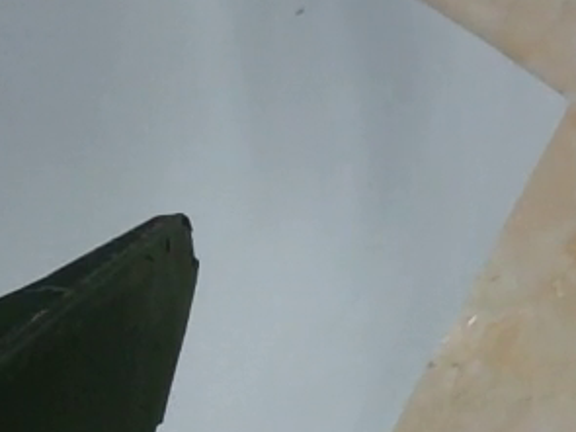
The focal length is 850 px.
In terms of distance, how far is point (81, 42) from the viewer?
25.9 centimetres

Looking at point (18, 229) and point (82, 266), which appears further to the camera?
point (18, 229)

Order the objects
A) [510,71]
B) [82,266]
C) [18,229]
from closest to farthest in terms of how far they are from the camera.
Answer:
[82,266], [18,229], [510,71]

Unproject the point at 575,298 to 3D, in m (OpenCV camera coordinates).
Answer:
(0.112, 0.032, 0.320)

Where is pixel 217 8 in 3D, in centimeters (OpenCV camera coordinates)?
(-2.1, -6.4, 26.4)

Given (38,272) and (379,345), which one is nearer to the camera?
(38,272)

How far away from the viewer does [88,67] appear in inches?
10.27

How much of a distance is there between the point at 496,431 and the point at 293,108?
0.493 feet

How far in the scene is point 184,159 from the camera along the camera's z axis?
27.4cm

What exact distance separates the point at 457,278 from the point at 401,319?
0.025 meters

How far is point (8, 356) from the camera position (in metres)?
0.095

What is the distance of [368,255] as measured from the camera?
29.6 cm

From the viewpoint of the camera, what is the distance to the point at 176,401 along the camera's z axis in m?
0.293

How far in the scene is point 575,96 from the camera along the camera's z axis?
30.0 cm

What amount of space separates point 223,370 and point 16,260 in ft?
0.244

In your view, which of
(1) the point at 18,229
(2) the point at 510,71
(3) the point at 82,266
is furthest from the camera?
(2) the point at 510,71

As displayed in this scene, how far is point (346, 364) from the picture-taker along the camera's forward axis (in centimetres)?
30.4

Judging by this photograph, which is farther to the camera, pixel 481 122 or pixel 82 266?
pixel 481 122

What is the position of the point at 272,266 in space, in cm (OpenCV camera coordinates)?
(-0.4, 1.6, 28.9)

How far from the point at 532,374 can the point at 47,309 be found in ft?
0.832

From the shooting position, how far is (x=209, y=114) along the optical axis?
0.894 ft

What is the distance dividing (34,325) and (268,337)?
0.195m

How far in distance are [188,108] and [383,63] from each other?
66mm
